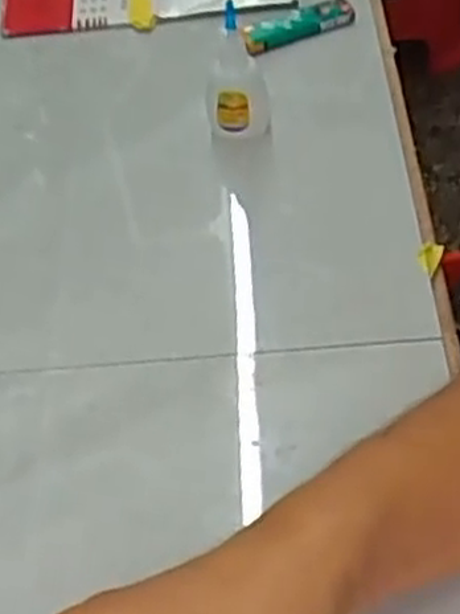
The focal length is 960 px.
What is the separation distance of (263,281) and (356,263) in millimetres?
54

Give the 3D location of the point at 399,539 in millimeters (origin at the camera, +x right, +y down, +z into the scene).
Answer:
(61, 84, 345)

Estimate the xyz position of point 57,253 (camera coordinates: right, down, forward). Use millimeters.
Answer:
(-94, -29, 529)

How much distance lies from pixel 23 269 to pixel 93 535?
0.166m

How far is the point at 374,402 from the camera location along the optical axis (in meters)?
0.459

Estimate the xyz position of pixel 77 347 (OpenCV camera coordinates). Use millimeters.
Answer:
(-77, 20, 490)

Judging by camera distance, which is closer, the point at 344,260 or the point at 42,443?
the point at 42,443

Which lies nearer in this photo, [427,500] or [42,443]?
[427,500]

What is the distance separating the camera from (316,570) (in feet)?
1.060

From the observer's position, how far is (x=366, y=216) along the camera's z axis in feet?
1.769

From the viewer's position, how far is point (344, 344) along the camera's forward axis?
1.566 ft

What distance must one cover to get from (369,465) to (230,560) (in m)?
0.064

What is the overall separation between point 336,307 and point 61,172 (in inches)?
7.40

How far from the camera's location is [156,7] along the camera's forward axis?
2.161 feet

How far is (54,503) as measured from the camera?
1.436ft

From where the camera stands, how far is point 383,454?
35.7 centimetres

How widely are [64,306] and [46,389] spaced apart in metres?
0.051

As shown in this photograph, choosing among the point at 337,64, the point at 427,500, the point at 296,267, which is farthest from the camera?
the point at 337,64

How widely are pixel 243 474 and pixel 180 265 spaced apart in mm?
131

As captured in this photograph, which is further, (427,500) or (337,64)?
(337,64)

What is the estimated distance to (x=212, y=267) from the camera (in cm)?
50.8

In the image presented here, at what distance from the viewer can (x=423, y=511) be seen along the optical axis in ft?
1.141

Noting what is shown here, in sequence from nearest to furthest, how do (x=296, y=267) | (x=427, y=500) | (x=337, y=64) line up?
1. (x=427, y=500)
2. (x=296, y=267)
3. (x=337, y=64)
